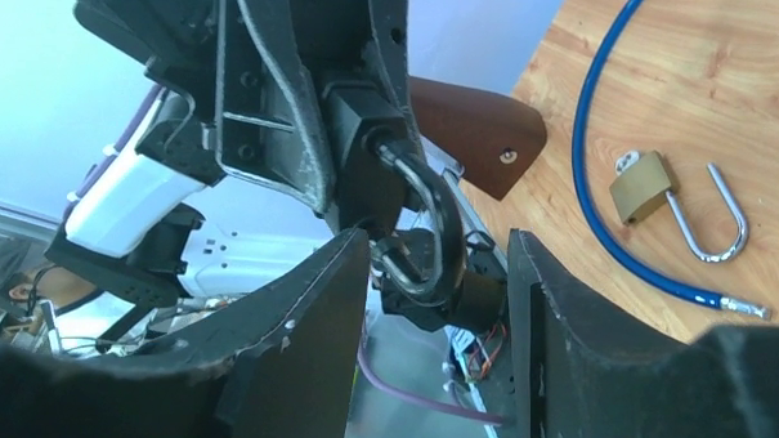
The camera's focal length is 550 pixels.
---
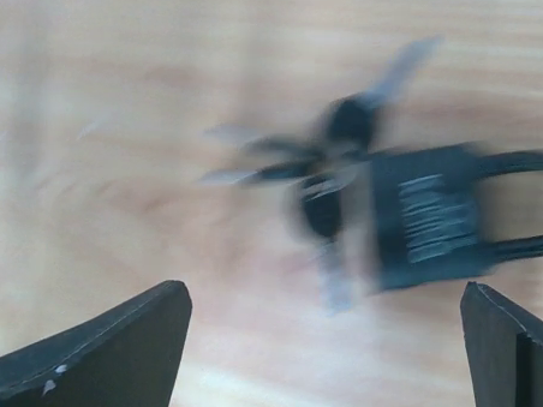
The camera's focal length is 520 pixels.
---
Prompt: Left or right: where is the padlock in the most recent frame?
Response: right

